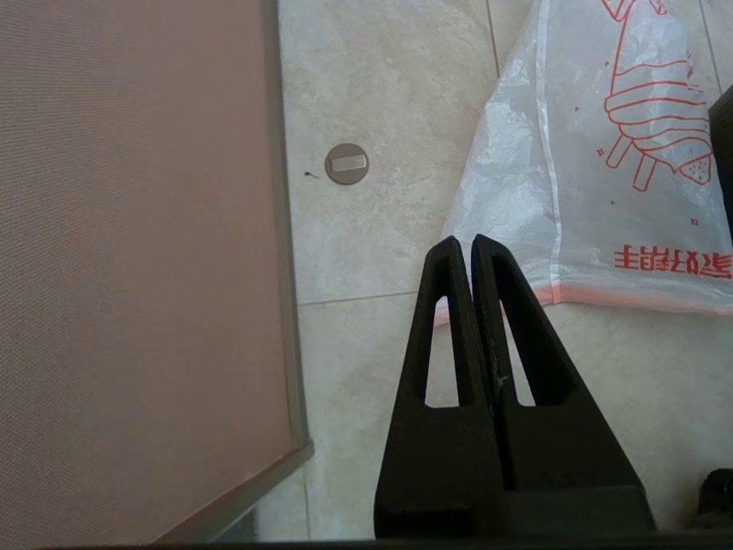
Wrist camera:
From the image, the width of the round metal disc at (347,162) is estimated at 58 mm.
A straight line from the trash bag at (589,186) to the round metal disc at (347,162) would be 320 mm long.
The scene depth at the round metal disc at (347,162) is 697 mm.
The scene depth at the trash bag at (589,186) is 573 mm.
